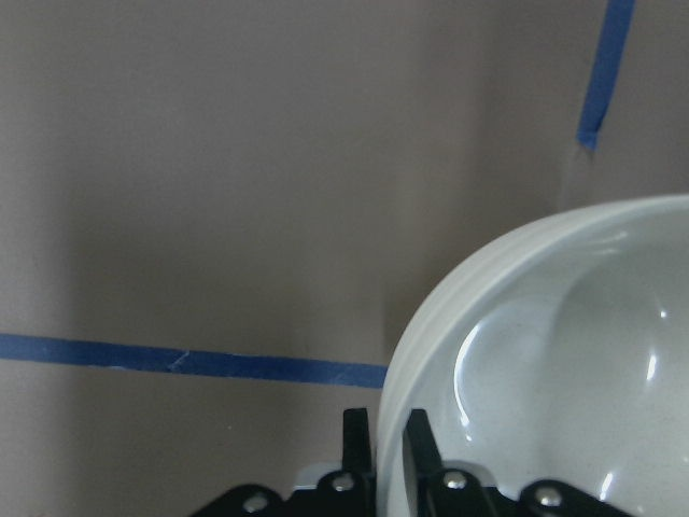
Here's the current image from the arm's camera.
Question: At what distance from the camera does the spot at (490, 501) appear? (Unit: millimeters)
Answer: Approx. 108mm.

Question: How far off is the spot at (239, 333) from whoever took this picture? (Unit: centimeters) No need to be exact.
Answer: Approx. 19cm.

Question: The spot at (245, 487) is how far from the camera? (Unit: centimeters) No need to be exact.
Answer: Approx. 11cm.

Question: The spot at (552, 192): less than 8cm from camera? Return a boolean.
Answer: False

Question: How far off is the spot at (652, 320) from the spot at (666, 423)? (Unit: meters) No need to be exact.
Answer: Approx. 0.04m.

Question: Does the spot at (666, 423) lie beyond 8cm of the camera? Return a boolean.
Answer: True

